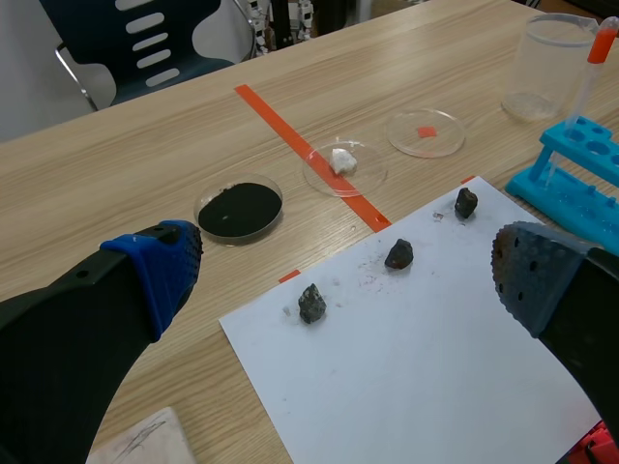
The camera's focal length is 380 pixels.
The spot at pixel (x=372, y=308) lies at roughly 31.0 cm from the camera.
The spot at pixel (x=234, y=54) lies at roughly 153.0 cm from the camera.
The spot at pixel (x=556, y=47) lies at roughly 40.5 cm from the camera.
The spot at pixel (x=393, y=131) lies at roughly 45.9 cm from the camera.
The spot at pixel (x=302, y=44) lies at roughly 61.8 cm from the camera.
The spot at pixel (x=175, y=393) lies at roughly 27.3 cm from the camera.
